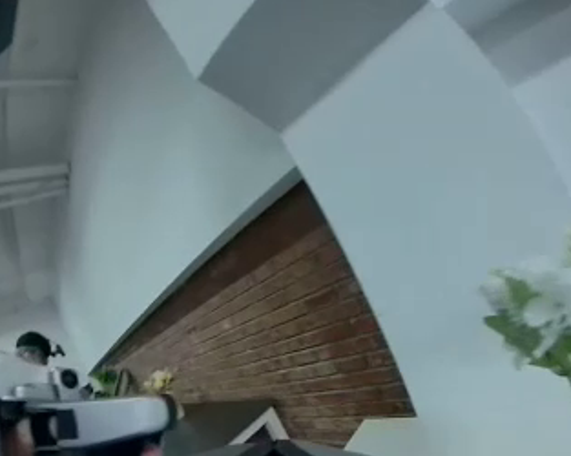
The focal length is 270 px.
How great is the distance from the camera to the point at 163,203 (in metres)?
1.064

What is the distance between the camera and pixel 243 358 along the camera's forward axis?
110.5 cm

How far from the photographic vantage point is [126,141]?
119.8 cm

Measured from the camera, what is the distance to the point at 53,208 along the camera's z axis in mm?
2358

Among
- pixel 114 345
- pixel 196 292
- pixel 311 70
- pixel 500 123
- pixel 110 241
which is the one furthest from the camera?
pixel 114 345

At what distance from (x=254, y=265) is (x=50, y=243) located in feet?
10.315

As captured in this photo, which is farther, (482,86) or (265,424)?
(265,424)

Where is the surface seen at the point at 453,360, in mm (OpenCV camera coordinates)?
(329, 235, 441)

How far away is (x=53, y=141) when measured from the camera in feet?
5.993

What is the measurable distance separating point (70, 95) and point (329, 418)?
2471 mm

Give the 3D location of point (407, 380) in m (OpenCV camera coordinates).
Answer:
(0.269, 0.311, 0.498)

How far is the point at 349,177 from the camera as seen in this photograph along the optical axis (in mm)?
553

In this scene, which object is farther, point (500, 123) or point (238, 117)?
point (238, 117)

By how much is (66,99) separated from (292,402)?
93.06 inches

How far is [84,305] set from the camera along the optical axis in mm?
2174

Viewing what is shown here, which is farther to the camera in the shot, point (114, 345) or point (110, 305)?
point (114, 345)

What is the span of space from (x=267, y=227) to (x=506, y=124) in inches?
27.86

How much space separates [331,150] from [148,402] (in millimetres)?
539

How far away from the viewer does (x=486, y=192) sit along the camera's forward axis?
40.5 cm

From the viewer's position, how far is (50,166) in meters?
1.716

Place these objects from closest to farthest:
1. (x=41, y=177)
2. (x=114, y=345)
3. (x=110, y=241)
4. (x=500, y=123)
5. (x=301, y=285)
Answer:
(x=500, y=123) < (x=301, y=285) < (x=110, y=241) < (x=41, y=177) < (x=114, y=345)

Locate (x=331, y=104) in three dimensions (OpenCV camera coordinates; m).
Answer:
(0.090, -0.248, 0.559)

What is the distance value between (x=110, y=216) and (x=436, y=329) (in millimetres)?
1602
